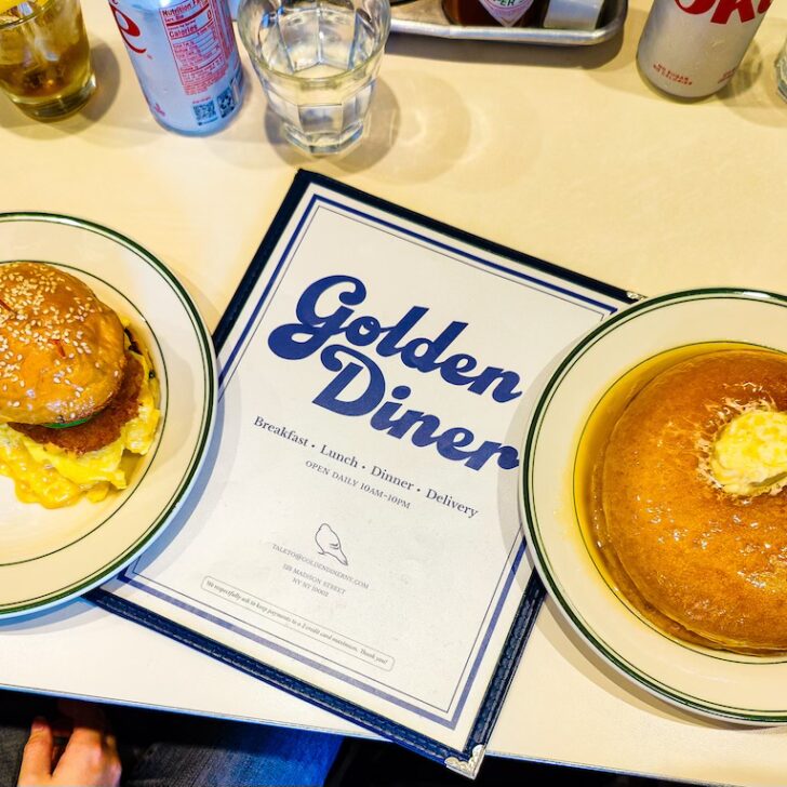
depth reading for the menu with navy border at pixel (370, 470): 28.9 inches.
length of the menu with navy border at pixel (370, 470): 12.0 inches.
